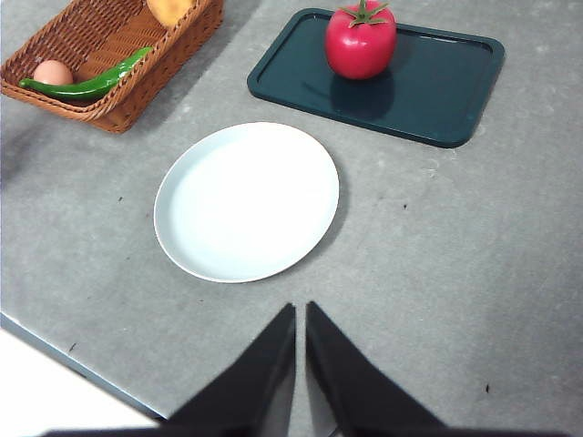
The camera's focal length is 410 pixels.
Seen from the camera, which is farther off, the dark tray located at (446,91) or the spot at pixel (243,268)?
the dark tray located at (446,91)

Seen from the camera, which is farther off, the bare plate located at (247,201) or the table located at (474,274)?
the bare plate

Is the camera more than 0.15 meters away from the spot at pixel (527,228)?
yep

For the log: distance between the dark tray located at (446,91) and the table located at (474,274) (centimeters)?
about 21.0 centimeters

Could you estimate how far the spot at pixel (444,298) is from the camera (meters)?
about 0.339 meters

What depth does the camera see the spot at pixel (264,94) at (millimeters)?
about 485 millimeters

